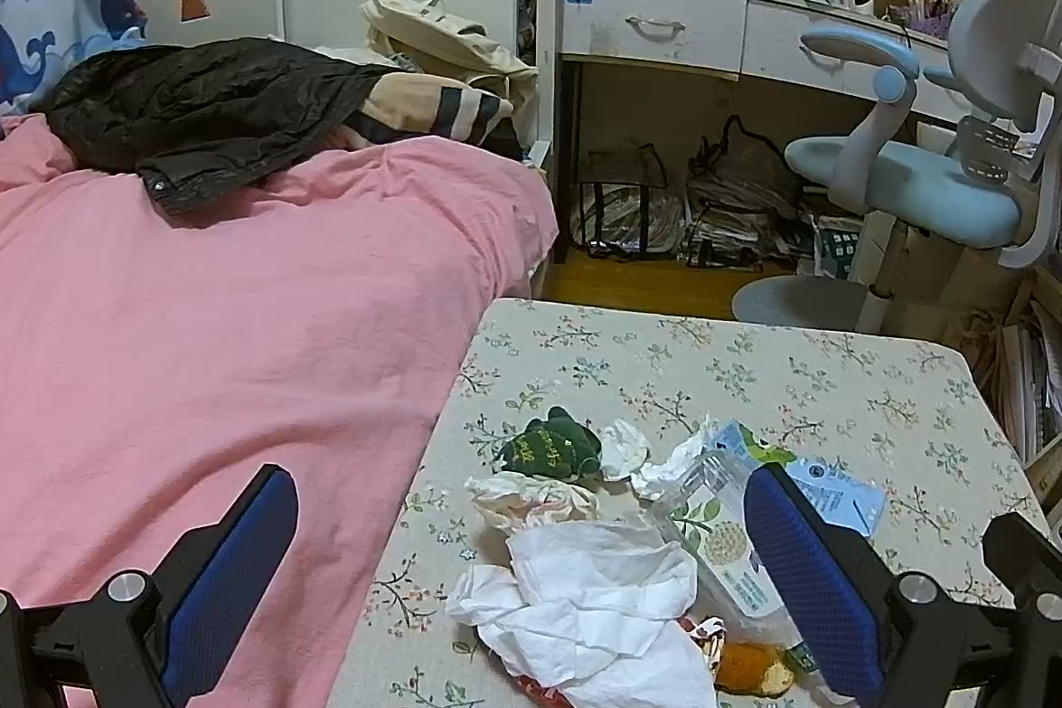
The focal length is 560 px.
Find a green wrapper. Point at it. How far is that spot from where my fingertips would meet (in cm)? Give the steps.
Where the fingertips would meet: pixel (516, 459), depth: about 13.1 cm
Green wrapper: pixel (553, 439), depth: about 35.4 cm
Ahead = object depth - fingertip depth = 35.4 - 13.1 = 22.3 cm
Right of the fingertips: about 2.3 cm
Down from the fingertips: about 4.7 cm
Distance = sqrt(ahead^2 + right^2 + down^2) = sqrt(22.3^2 + 2.3^2 + 4.7^2) = 22.9 cm
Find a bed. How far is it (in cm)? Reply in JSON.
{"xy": [98, 378], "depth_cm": 30.6}
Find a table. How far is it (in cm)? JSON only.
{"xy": [837, 378], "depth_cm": 44.5}
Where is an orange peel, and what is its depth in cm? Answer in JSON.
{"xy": [748, 672], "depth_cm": 22.1}
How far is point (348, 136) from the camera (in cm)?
72.4
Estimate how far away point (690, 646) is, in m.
0.207
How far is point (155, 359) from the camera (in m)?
0.331
